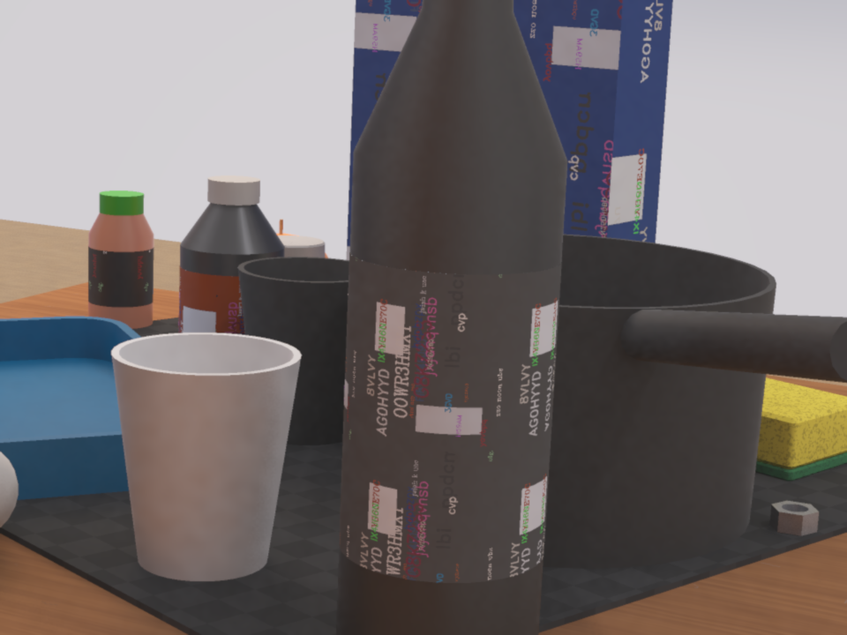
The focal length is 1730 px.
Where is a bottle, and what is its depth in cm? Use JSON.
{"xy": [121, 260], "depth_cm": 115.9}
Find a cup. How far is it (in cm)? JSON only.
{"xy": [204, 448], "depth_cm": 68.9}
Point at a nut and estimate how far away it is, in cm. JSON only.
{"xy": [794, 518], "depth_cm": 79.9}
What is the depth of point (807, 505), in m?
0.812
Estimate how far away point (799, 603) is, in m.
0.722
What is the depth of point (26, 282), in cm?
543.4
